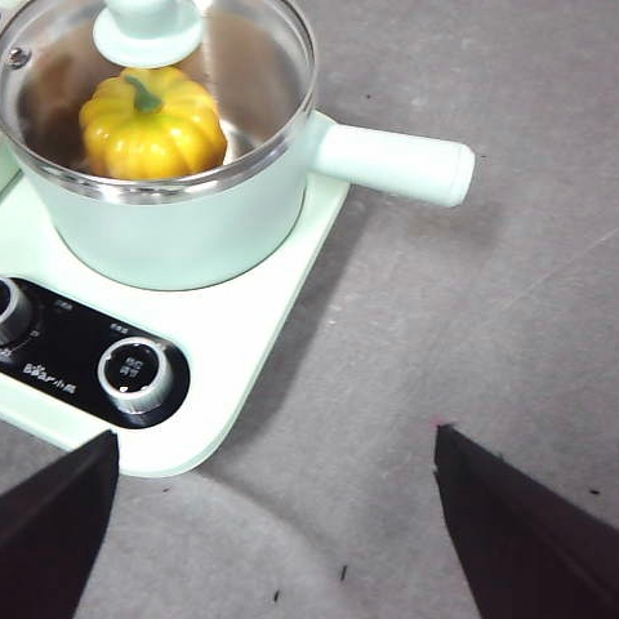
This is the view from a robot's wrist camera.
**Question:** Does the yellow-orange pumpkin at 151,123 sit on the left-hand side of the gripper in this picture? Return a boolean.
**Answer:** true

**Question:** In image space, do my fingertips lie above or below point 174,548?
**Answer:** above

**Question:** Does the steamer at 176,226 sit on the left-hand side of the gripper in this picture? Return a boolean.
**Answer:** true

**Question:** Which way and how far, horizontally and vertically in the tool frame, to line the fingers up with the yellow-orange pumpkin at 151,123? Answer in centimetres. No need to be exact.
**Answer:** 7 centimetres to the left; 5 centimetres up

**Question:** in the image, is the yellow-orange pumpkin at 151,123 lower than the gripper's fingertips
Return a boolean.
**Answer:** false

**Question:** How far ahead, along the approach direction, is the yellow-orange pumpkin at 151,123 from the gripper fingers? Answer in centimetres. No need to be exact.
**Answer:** 23 centimetres

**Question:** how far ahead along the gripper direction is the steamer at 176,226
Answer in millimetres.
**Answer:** 161 millimetres

